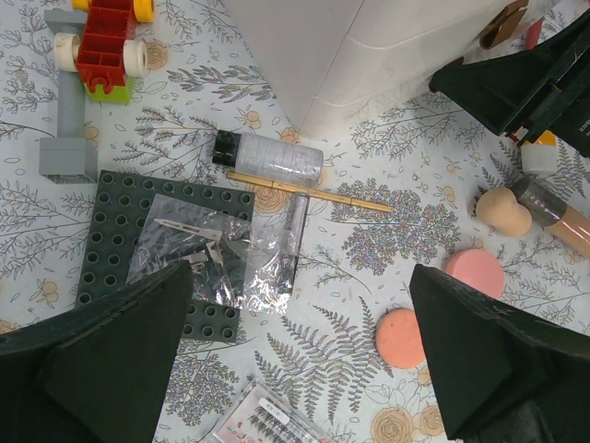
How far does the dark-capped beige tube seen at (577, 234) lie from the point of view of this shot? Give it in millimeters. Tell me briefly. Depth: 375 mm.
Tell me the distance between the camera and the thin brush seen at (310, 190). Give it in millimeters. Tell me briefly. 361 mm or so.
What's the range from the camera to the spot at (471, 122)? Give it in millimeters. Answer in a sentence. That's 404 mm.
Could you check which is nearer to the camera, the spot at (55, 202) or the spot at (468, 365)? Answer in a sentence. Pretty sure it's the spot at (468, 365).
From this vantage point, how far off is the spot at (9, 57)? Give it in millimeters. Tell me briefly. 337 mm or so.
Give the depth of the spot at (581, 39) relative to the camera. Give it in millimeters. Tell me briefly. About 260 mm from the camera.
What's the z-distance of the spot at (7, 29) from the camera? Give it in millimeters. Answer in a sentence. It's about 340 mm away.
